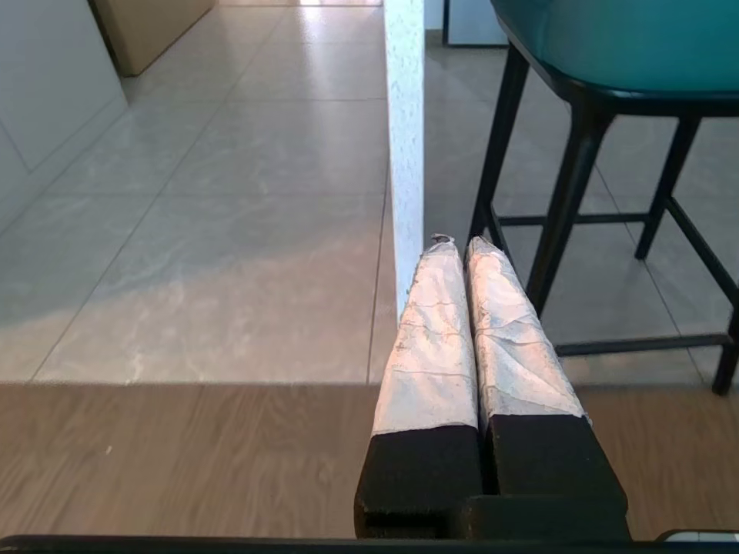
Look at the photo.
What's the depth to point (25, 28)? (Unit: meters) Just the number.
1.387

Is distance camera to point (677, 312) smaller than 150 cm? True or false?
true

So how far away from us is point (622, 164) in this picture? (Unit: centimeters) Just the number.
141.3

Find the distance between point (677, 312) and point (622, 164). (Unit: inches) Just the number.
23.9

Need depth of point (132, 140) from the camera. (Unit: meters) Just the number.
1.660

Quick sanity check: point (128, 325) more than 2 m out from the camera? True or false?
false

